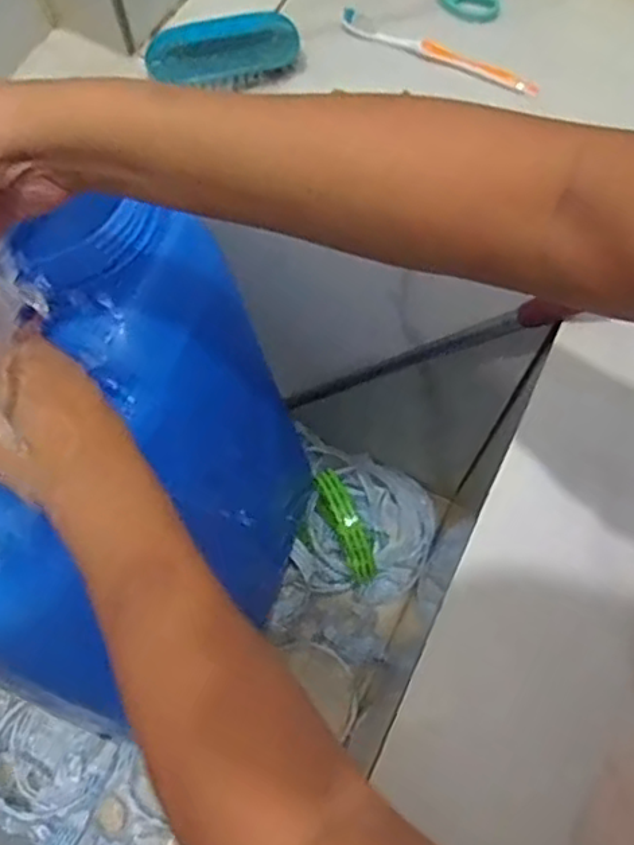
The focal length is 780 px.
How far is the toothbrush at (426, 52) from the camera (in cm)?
64.9
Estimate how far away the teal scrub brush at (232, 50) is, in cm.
62.0
